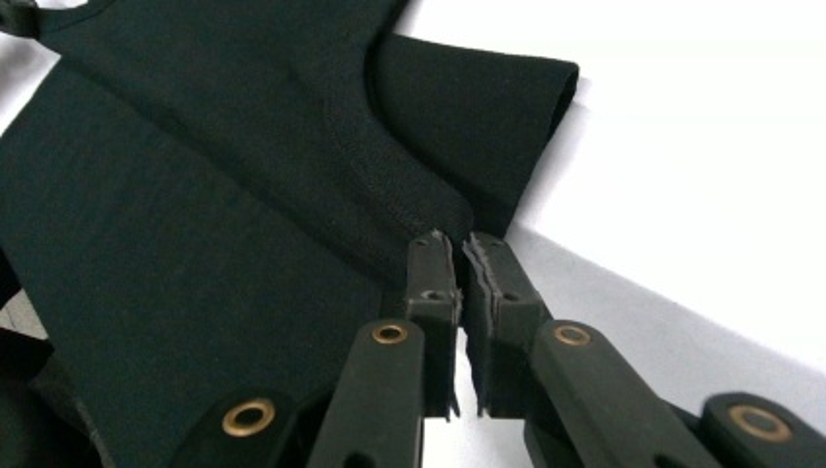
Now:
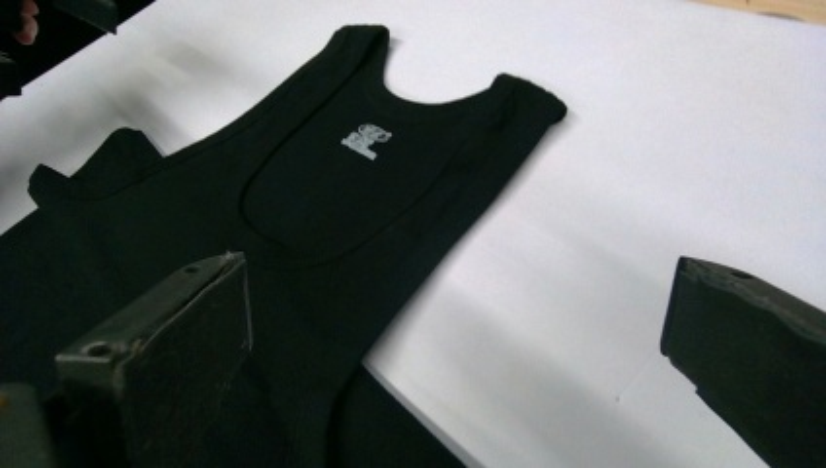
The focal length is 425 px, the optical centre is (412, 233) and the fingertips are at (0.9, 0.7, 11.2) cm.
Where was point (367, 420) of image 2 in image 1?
[400, 64]
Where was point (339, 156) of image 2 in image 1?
out of view
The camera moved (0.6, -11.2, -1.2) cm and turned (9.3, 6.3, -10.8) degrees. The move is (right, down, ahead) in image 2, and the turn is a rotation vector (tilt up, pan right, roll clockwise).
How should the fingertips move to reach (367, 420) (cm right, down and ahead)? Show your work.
Match in image 1: (400, 64)
Lens distortion: small
Without the rotation = (400, 64) rotated by (-9.3, -6.3, 10.8) degrees = (379, 135)
Shift in y = 135 - 420 = -285 px
Pixels from centre = 135 - 233 = -98 px
Depth = (focal length * move down - pixels from centre * move ahead) / shift = (425 * (-11.2) - (-98) * (-1.2)) / (-285) = (-4760 - 117.6) / (-285) = -4877.6 / (-285) = 17.1 cm
Right of the camera = (x - centre x) * depth / focal length = (367 - 412) * 17.1 / 425 = -1.8 cm
Down from the camera = (y - centre y) * depth / focal length = (420 - 233) * 17.1 / 425 = 7.5 cm
Offset = (right, down, depth) - fingertips = (-1.8, 7.5, 17.1) - (0.9, 0.7, 11.2) = (-2.7, 6.8, 5.9) cm
Between the fingers? no
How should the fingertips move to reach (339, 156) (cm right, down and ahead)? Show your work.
Match in image 1: out of view, so can't triangulate
Depth by eye ~ 26.9 cm
Right of the camera = (x - centre x) * depth / focal length = (339 - 412) * 26.9 / 425 = -4.6 cm
Down from the camera = (y - centre y) * depth / focal length = (156 - 233) * 26.9 / 425 = -4.9 cm
Offset = (right, down, depth) - fingertips = (-4.6, -4.9, 26.9) - (0.9, 0.7, 11.2) = (-5.5, -5.6, 15.7) cm
Between the fingers? no
